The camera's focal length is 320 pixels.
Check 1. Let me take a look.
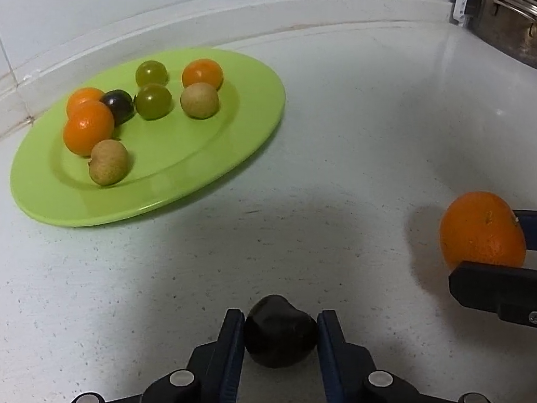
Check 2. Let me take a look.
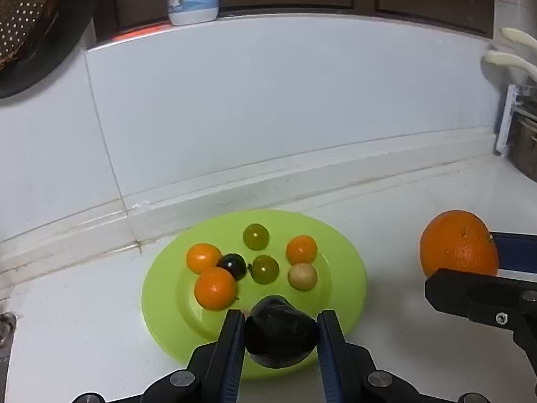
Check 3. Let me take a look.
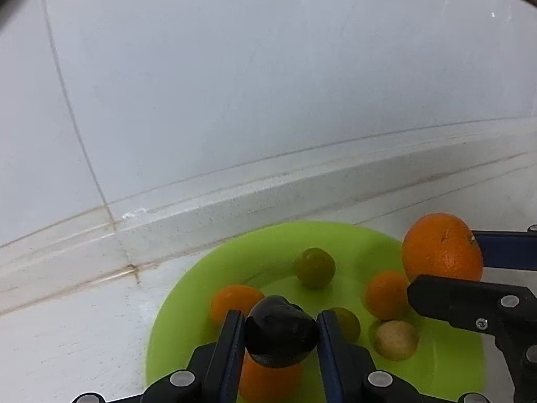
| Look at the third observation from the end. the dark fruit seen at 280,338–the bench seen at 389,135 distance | 167 mm. |
